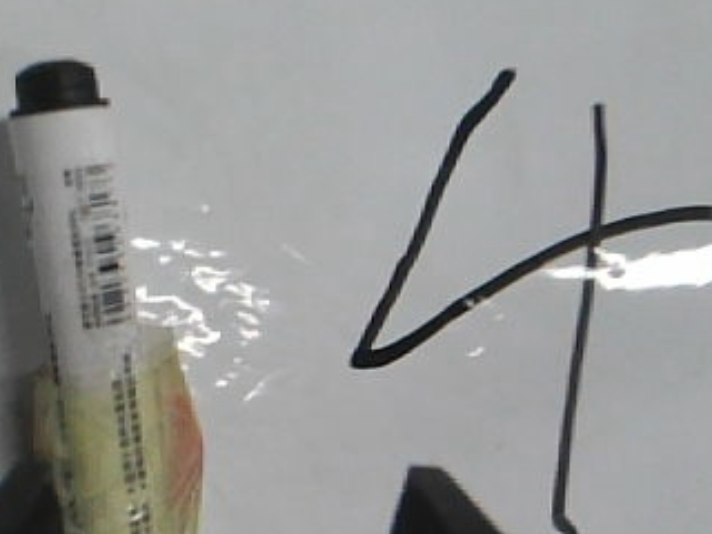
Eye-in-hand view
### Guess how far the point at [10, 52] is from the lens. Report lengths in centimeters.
about 18.2 centimeters

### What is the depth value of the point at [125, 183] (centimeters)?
about 19.5 centimeters

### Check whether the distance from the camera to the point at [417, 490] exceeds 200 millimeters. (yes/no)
no

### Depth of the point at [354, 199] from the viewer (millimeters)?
about 218 millimeters

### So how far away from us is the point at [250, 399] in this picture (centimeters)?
about 21.3 centimeters

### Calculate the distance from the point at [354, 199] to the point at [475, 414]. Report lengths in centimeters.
about 5.5 centimeters

